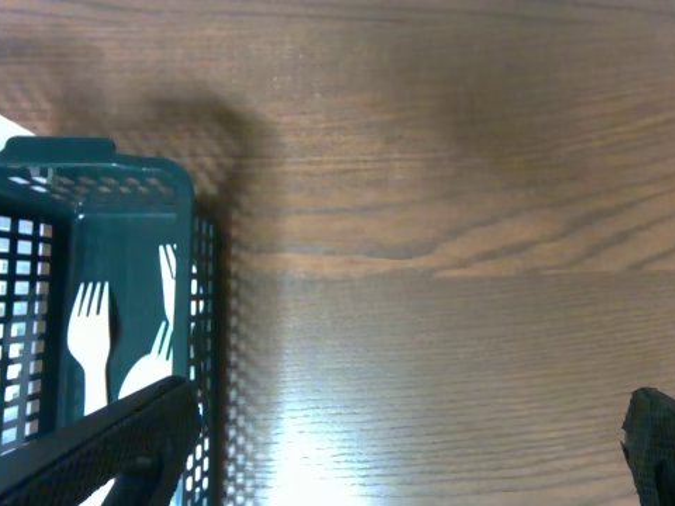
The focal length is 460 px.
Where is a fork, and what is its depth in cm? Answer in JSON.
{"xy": [89, 322], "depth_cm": 29.9}
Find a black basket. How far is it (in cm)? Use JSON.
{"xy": [76, 208], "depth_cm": 30.0}
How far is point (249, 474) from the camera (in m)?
0.31
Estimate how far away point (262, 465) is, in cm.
30.6
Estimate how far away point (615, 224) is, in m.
0.34
